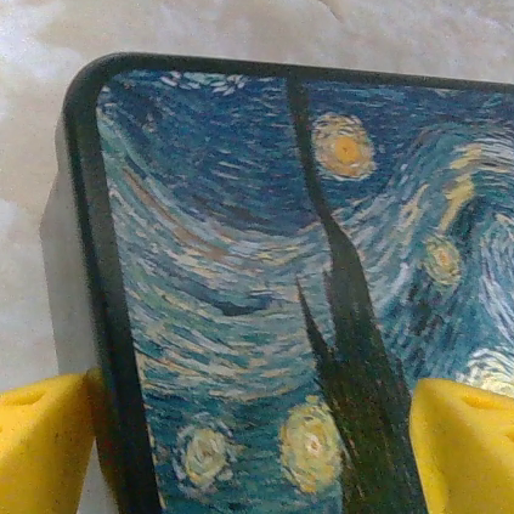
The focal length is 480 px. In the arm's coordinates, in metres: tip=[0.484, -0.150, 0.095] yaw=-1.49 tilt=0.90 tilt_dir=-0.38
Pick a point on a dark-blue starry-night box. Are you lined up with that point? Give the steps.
Dark-blue starry-night box: at (283, 243)
Where the gripper would land, going straight down: (253, 400)
Offset right in the image ≈ 0.001 m
Offset up in the image ≈ 0.029 m
Image right, in the arm's axes = (cos(yaw), sin(yaw)) = (cos(-1.49), sin(-1.49)) = (0.081, -0.997)
Image up, in the arm's axes = (-sin(yaw), cos(yaw)) = (0.997, 0.081)
Move = offset right × image right + offset up × image up = 0.001 × (0.081, -0.997) + 0.029 × (0.997, 0.081) = (0.029, 0.001) m
Goal = tip + move = (0.484, -0.150) + (0.029, 0.001) = (0.513, -0.149) m
Distance to move = √(0.029² + 0.001²) = 0.029 m
Lined up (within 0.02 m)? 0.029 ≥ 0.02, so no
